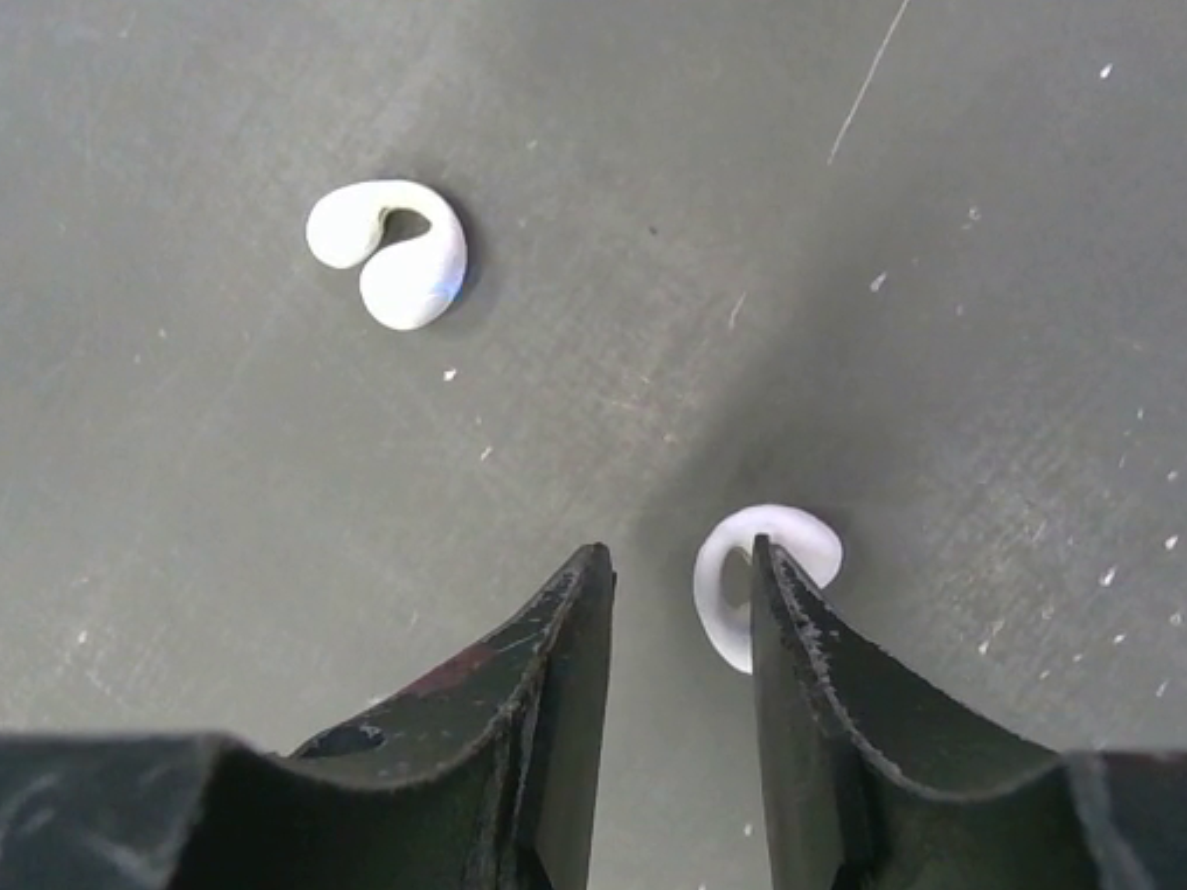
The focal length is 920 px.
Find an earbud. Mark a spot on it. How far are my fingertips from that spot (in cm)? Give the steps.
Where the fingertips would meet: at (682, 564), depth ≈ 14.9 cm
Earbud: at (412, 281), depth ≈ 15.4 cm
Ahead = object depth − fingertip depth = 15.4 − 14.9 = 0.5 cm
Right of the fingertips ≈ -4.6 cm
Down from the fingertips ≈ -4.7 cm
Distance = √(ahead² + right² + down²) = √(0.5² + (-4.6)² + (-4.7)²) = 6.6 cm
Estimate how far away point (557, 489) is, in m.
0.17
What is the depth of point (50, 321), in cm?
17.8
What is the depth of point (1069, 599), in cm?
15.8
